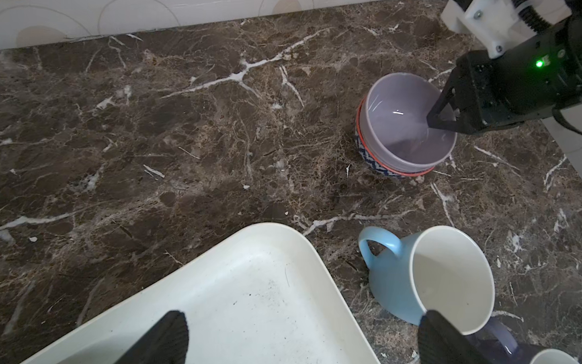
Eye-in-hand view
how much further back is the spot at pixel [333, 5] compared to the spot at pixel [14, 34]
136 millimeters
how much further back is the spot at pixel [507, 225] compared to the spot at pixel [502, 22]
144 millimeters
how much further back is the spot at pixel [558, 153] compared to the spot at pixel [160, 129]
118 millimeters
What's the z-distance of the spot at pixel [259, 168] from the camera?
339 millimeters
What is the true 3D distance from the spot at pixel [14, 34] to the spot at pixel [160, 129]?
201 millimeters
